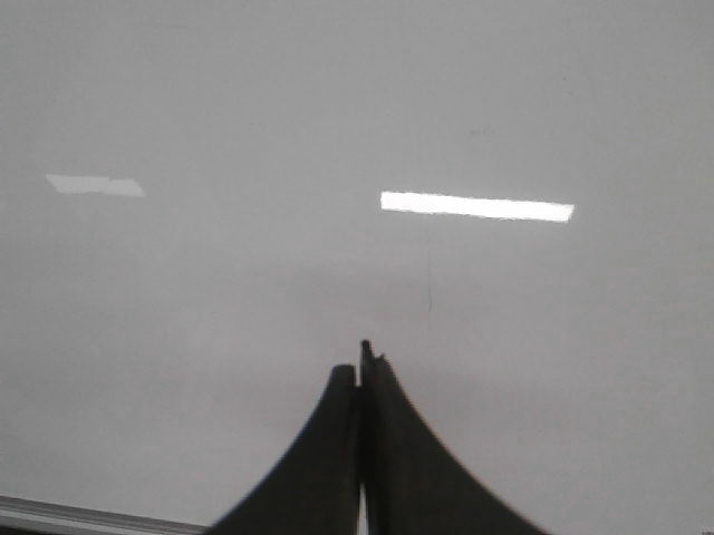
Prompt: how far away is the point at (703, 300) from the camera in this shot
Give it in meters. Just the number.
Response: 0.295

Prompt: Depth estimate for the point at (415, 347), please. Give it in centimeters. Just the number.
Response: 31.7

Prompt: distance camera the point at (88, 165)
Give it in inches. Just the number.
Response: 13.4

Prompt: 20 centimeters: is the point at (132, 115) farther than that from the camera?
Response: yes

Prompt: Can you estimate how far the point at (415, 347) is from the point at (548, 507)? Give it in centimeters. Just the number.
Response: 11.4

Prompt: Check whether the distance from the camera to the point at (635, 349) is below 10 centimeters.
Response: no

